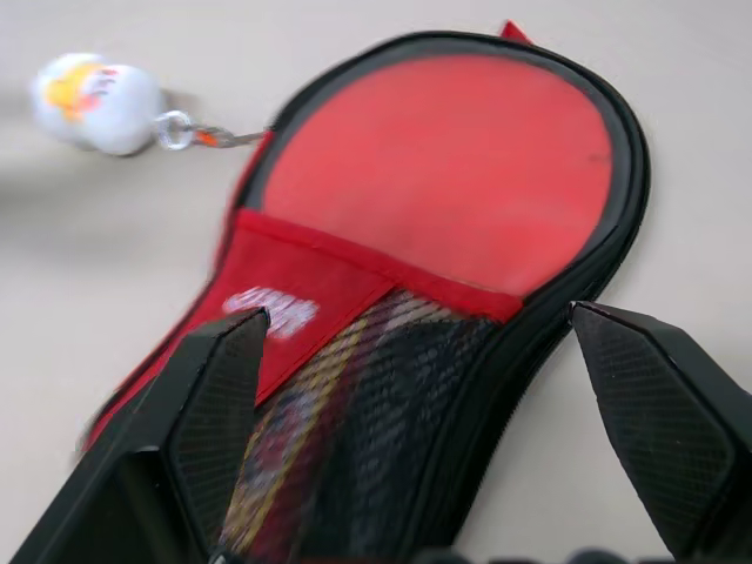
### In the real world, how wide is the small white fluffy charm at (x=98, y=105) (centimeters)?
6.6 cm

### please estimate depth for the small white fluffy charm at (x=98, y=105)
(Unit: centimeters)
24.6 cm

